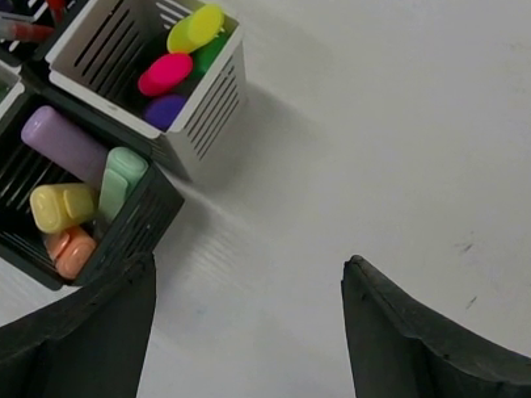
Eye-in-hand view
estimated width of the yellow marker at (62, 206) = 0.021 m
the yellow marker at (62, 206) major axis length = 0.034 m
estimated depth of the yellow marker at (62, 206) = 0.249 m
